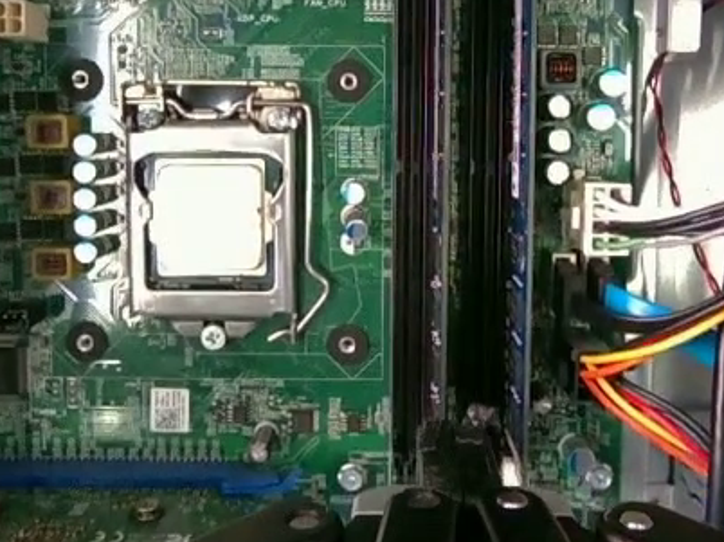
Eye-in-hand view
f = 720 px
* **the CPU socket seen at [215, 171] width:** 5 cm.
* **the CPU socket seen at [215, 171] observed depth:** 20 cm.
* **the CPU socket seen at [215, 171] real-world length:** 7 cm.
